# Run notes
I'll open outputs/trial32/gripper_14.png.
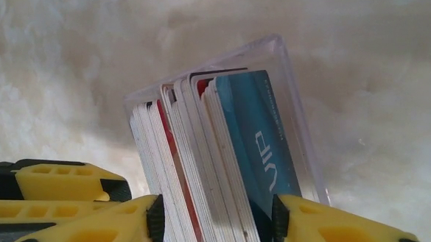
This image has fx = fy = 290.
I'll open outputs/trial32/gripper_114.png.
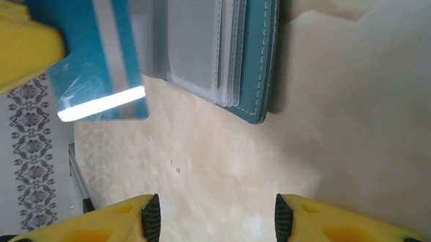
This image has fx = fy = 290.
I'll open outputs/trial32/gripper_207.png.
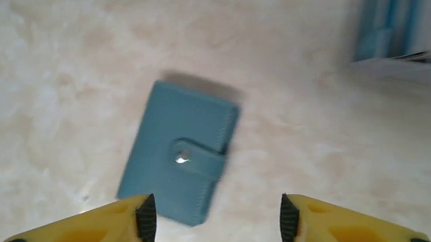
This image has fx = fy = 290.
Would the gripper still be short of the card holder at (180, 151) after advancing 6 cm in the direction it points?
yes
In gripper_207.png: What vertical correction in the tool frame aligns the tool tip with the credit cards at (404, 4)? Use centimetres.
4.4 cm up
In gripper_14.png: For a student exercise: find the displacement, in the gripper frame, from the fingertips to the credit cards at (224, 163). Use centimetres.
0.2 cm to the right; 0.9 cm up; 1.2 cm forward
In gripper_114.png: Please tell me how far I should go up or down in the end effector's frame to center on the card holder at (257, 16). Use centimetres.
5.5 cm up
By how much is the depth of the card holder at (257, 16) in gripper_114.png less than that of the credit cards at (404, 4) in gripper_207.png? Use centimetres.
11.2 cm
